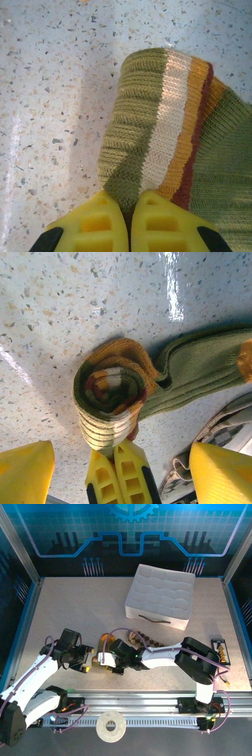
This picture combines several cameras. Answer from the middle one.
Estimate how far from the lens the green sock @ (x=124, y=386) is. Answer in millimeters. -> roughly 128 millimeters
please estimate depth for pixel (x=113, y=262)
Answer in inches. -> roughly 4.1 inches
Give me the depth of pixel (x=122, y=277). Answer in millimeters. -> roughly 110 millimeters
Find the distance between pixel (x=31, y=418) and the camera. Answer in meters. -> roughly 0.153 meters
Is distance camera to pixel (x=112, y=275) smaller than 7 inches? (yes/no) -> yes
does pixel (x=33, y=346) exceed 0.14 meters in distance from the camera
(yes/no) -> no
